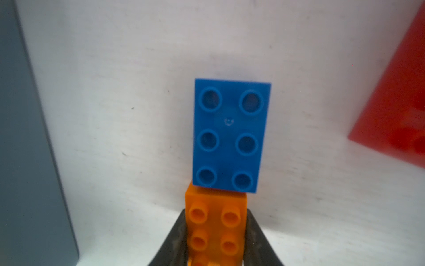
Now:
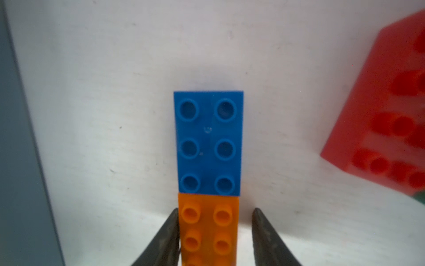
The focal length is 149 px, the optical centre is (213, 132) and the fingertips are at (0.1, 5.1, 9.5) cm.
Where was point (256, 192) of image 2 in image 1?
[275, 177]
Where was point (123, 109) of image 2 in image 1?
[135, 88]
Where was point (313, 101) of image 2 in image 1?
[343, 78]
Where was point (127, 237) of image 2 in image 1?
[139, 222]
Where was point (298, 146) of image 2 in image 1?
[324, 128]
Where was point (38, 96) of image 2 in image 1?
[46, 74]
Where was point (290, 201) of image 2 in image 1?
[311, 187]
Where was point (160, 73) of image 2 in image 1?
[175, 49]
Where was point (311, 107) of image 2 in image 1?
[341, 84]
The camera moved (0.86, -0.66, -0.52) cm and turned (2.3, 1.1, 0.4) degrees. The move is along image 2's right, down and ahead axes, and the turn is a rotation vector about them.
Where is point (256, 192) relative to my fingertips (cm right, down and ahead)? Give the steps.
Same point in image 1: (275, 177)
Lens distortion: small
Corrected for the turn = (275, 177) rotated by (-2.3, -1.1, -0.4) degrees = (273, 183)
Disparity in x = 273 - 256 = 17 px
Pixels from centre = 273 - 213 = 60 px
Depth = (focal length * move right - pixels from centre * move ahead) / disparity = (149 * 0.86 - 60 * (-0.52)) / 17 = (128.14 - (-31.2)) / 17 = 159.34 / 17 = 9.4 cm
Right of the camera ≈ 2.7 cm
Down from the camera ≈ 3.5 cm
Offset = (right, down, depth) - fingertips = (2.7, 3.5, 9.4) - (0.1, 5.1, 9.5) = (2.6, -1.6, -0.1) cm
Between the fingers? maybe
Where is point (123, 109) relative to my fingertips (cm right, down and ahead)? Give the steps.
Same point in image 1: (135, 88)
Lens distortion: small
Corrected for the turn = (135, 88) rotated by (-2.3, -1.1, -0.4) degrees = (132, 95)
Disparity in y = 95 - 109 = -14 px
Pixels from centre = 95 - 132 = -37 px
Depth = (focal length * move down - pixels from centre * move ahead) / disparity = (149 * (-0.66) - (-37) * (-0.52)) / (-14) = (-98.34 - 19.24) / (-14) = -117.58 / (-14) = 8.4 cm
Right of the camera = (x - centre x) * depth / focal length = (123 - 213) * 8.4 / 149 = -5.1 cm
Down from the camera = (y - centre y) * depth / focal length = (109 - 132) * 8.4 / 149 = -1.3 cm
Offset = (right, down, depth) - fingertips = (-5.1, -1.3, 8.4) - (0.1, 5.1, 9.5) = (-5.2, -6.4, -1.1) cm
Between the fingers? no
